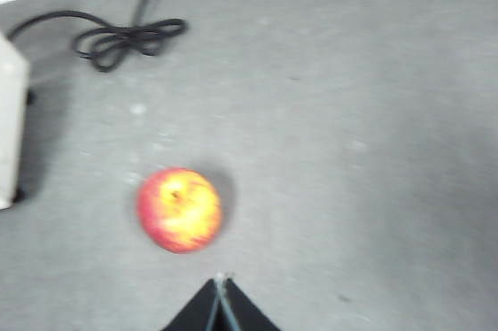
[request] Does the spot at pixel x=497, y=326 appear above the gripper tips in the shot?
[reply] No.
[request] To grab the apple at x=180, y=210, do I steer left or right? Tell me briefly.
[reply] left
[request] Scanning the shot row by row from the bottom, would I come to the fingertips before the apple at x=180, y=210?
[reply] Yes.
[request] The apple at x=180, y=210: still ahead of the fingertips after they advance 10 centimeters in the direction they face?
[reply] Yes
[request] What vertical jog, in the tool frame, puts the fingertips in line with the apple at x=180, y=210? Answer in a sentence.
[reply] Move 4.9 centimeters down.
